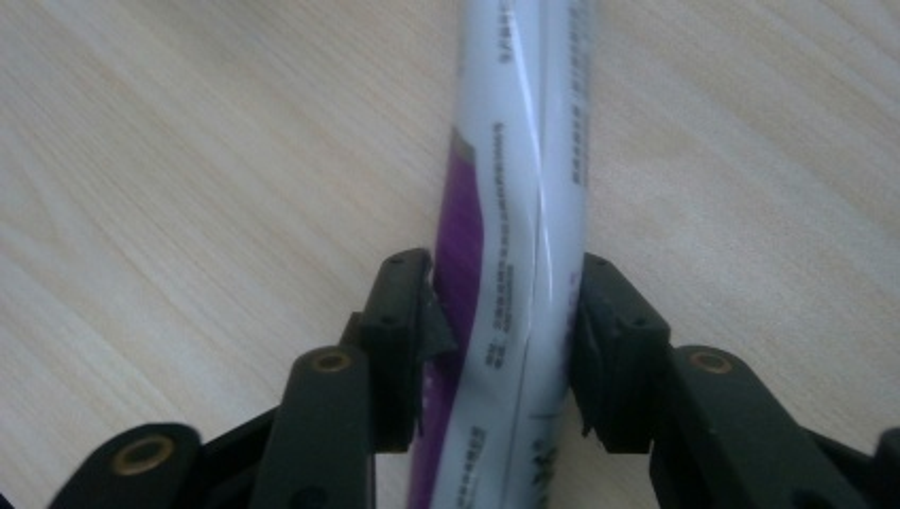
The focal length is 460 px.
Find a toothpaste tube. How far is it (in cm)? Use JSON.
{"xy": [510, 230], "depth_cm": 7.6}
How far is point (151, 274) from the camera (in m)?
0.130
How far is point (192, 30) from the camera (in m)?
0.131
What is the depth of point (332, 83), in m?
0.126
